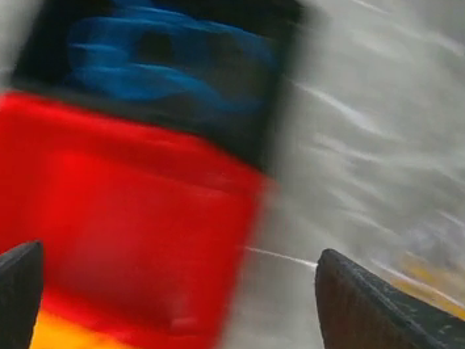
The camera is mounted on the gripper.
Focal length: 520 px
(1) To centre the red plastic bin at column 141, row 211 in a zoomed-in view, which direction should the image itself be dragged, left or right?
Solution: right
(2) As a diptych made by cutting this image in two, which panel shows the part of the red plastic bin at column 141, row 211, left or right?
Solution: left
